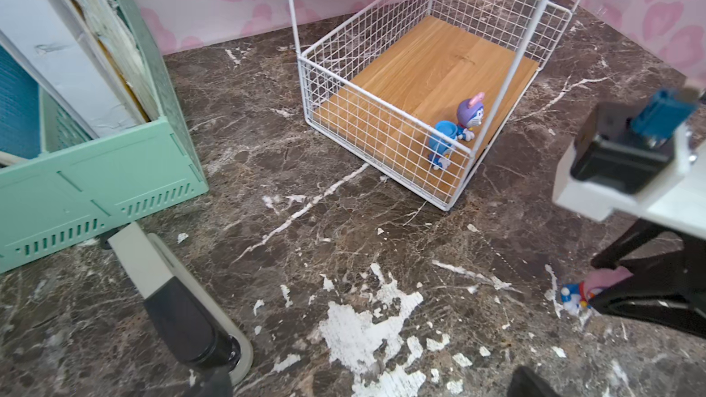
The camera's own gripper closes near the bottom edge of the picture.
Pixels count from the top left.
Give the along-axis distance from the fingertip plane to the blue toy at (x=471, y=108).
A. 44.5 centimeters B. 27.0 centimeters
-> B
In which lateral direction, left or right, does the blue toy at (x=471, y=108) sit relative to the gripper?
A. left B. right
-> B
